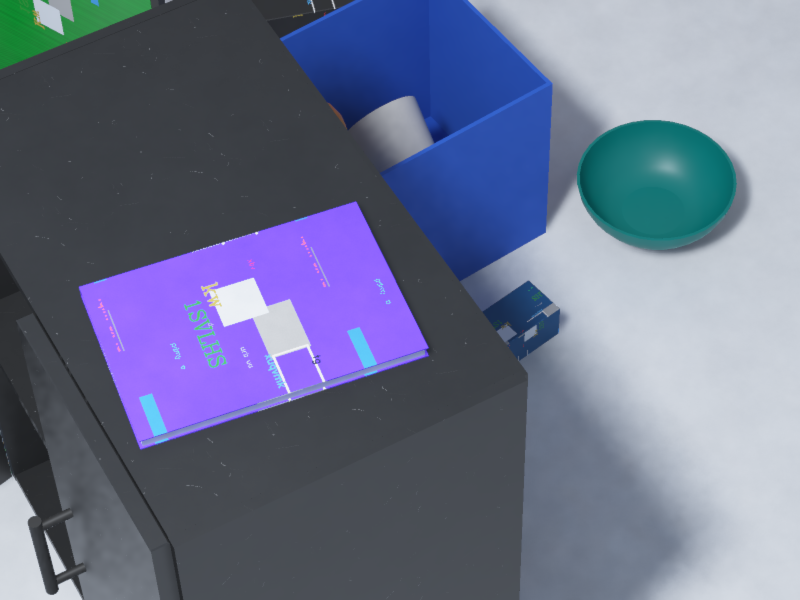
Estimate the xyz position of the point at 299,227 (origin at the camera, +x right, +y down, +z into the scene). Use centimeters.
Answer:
(-7.3, -5.3, 172.0)

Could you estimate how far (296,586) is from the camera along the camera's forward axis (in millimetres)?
1684

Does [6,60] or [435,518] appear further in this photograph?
[6,60]

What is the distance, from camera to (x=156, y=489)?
62.77 inches

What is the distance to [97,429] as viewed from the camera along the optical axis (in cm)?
162.6

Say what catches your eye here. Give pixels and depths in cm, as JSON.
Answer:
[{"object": "book", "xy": [251, 324], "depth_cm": 166.6}]

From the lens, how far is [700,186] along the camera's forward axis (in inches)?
94.60

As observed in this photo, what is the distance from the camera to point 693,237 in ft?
7.602

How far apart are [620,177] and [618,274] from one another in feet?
0.391

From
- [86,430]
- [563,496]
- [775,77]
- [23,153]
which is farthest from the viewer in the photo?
[775,77]

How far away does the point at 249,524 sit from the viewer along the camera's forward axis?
1.592 m

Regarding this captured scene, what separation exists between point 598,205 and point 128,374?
2.803ft

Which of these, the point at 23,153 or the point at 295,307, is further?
the point at 23,153

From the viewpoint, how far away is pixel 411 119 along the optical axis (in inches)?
90.42

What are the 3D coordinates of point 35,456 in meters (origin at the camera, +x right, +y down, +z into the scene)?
(-0.340, 0.146, 2.203)

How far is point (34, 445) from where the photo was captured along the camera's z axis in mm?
2190

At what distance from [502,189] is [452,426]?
0.679m

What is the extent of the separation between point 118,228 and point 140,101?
12.7 cm
